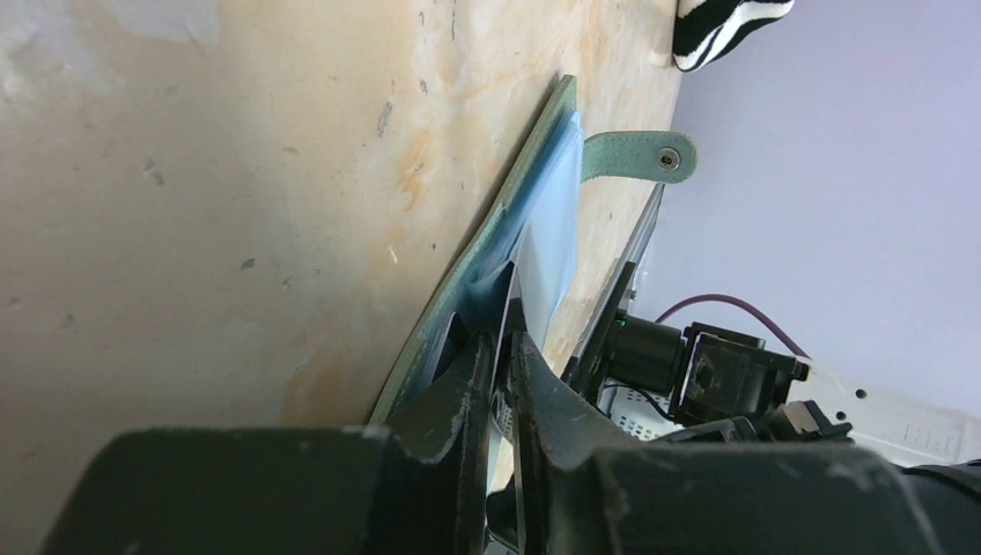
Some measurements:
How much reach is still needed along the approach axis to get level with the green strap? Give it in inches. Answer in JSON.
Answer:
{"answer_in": 3.2}
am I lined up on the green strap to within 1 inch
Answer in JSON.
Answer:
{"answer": false}
